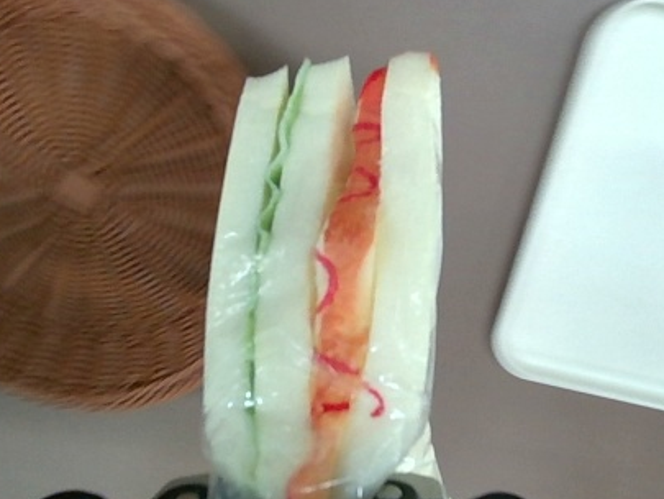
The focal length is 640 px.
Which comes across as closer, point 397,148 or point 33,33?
point 397,148

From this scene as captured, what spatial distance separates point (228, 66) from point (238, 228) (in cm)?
23.5

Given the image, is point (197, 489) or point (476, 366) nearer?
point (197, 489)

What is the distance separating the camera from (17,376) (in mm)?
466

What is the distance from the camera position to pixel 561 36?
14.84 inches

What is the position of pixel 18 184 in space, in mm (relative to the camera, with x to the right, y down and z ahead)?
(-210, -44, 452)

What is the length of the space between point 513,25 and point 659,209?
156 mm

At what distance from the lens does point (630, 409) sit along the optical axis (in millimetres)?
462

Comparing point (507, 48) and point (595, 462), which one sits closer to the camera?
point (507, 48)

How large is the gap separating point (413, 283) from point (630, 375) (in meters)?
0.38

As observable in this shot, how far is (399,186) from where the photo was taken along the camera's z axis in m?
0.15

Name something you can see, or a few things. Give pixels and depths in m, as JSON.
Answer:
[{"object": "basket", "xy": [35, 179], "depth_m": 0.448}, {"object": "sandwich", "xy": [322, 325], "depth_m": 0.132}]

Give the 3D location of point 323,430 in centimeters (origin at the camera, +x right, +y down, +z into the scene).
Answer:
(-0.1, 3.4, 12.2)

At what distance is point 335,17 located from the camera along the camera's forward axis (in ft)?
1.29

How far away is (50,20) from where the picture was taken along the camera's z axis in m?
0.40

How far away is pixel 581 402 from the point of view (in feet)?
1.53

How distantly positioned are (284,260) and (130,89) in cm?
31.3

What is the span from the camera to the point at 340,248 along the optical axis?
13.9 centimetres
